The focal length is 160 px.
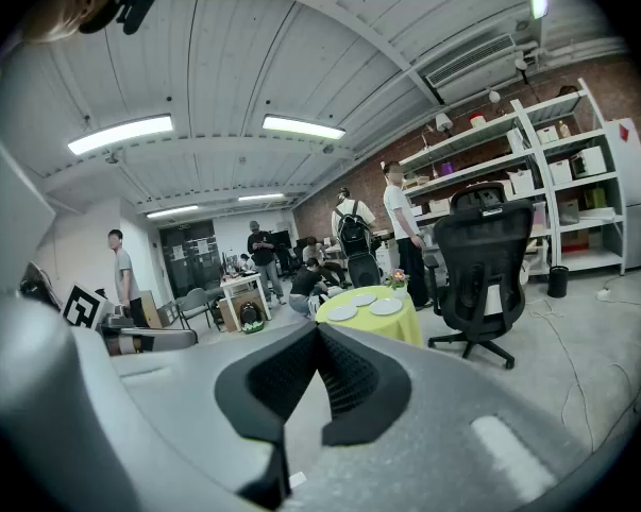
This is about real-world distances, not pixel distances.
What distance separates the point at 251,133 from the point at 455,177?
2882mm

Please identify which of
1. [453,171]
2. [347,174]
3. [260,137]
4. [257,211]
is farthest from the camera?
[257,211]

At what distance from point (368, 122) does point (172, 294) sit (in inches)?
261.58

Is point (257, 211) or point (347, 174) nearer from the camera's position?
point (347, 174)

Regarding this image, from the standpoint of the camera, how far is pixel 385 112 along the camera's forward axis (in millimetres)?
1957

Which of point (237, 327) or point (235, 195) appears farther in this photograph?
point (235, 195)

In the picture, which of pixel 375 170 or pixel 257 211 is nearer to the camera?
pixel 375 170

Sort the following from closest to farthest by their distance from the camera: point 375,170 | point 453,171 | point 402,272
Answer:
1. point 402,272
2. point 453,171
3. point 375,170

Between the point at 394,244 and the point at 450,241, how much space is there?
2.240 metres

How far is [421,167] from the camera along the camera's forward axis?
211.6 centimetres

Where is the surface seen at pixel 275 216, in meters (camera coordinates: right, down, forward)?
(-1.563, -1.388, 5.391)

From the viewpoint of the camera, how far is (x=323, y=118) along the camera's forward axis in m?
1.957

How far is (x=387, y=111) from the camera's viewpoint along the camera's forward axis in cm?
193.0

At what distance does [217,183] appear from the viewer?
9.837ft

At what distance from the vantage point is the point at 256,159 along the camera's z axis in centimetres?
264.6

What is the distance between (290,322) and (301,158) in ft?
10.238

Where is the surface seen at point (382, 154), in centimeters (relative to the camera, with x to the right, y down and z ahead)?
(121.1, -196.2, 267.9)

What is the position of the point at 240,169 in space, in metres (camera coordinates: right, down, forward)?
(-1.625, -1.745, 2.799)

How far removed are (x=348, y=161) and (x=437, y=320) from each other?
135.89 inches

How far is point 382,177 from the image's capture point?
283.8 centimetres

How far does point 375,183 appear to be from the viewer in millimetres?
2983

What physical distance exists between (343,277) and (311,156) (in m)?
2.555

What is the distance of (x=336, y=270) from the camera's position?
3.048 meters
